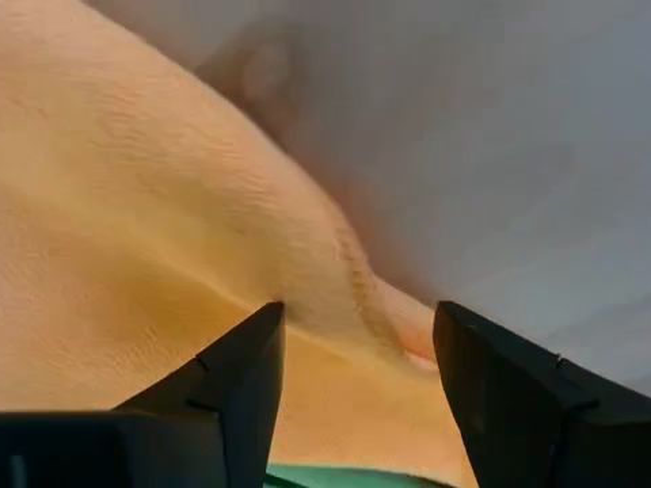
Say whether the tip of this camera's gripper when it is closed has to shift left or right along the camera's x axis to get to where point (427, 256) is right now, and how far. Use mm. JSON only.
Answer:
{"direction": "right", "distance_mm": 26}

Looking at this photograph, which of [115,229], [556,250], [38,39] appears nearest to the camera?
[38,39]

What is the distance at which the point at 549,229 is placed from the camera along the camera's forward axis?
0.449 ft

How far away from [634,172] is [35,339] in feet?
0.593

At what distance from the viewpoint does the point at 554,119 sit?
11.6cm

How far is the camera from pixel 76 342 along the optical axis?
0.130m

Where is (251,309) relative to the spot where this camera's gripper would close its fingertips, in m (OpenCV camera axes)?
(-0.029, -0.001, 0.019)

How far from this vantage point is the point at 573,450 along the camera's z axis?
0.177 ft

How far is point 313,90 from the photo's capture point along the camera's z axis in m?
0.110

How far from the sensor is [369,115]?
0.376 feet

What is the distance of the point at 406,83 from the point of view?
0.361ft

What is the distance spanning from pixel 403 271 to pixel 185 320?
0.071 metres

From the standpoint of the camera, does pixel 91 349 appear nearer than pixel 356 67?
No

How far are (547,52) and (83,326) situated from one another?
0.146 meters

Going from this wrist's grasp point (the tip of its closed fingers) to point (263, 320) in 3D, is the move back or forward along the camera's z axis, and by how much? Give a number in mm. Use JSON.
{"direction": "back", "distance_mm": 18}

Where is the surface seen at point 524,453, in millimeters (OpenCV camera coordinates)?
(29, 31, 64)

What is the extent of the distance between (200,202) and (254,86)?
1.27 inches

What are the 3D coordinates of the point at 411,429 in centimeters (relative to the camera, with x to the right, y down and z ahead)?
(3.3, 7.2, 17.0)

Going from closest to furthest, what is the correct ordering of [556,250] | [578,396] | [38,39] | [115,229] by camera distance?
[578,396] → [38,39] → [115,229] → [556,250]

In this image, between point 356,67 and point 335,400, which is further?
point 335,400

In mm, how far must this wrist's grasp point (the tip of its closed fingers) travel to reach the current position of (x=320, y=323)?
16

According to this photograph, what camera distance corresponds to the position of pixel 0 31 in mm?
88

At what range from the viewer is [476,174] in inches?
4.92

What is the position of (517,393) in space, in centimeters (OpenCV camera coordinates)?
(3.0, 2.3, 6.8)

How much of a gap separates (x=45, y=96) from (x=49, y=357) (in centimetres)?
7.9
